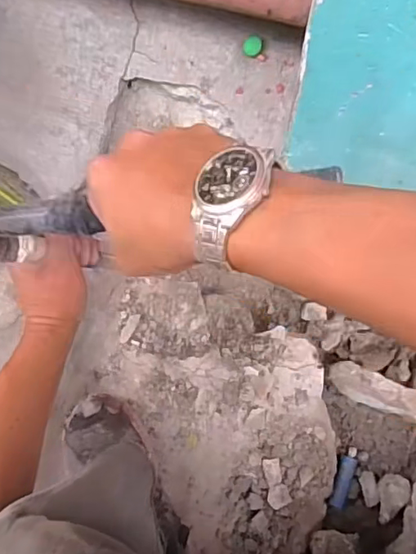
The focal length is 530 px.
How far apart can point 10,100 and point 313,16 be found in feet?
1.270

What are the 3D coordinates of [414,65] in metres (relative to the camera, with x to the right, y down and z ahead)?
(0.142, -0.143, 0.393)

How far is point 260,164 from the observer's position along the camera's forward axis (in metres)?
0.266

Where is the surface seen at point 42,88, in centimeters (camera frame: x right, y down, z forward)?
(-18.6, -20.9, 62.2)

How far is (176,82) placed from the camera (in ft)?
1.995

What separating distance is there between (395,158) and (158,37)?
288mm

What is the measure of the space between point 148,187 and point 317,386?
1.445 ft

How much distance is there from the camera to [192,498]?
0.645m

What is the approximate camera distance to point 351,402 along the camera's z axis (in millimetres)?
703

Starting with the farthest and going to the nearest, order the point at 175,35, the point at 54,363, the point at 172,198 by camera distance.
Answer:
1. the point at 175,35
2. the point at 54,363
3. the point at 172,198

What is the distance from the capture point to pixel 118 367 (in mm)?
671

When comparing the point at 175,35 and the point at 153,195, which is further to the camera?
the point at 175,35

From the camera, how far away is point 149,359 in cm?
67.1

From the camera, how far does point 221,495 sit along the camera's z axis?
64.5cm

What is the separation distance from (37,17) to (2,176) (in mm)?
175

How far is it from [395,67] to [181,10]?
0.971 feet

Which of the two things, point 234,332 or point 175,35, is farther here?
point 234,332

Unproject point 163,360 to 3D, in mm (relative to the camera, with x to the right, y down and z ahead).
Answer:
(-56, 108, 670)

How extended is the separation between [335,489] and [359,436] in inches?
3.05

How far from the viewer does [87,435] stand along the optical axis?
0.609 m

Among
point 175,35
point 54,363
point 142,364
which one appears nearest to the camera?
point 54,363

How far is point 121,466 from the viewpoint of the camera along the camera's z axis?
44.3 cm

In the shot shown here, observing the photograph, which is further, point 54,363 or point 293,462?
point 293,462
